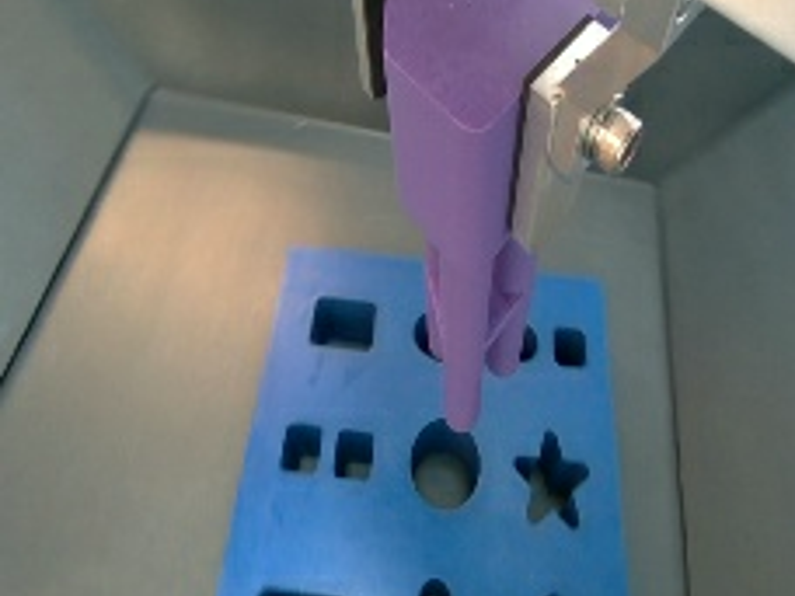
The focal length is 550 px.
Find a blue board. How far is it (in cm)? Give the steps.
Position in the image: (399, 535)
Edges: (245, 468), (615, 468)
Apparent size = 615 - 245 = 370 px
Actual size ≈ 22.5 cm
Depth = focal length * actual size / apparent size = 550 * 22.5 / 370 = 33.4 cm
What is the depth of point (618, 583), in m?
0.31
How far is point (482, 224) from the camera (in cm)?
13.1
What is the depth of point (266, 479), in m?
0.32
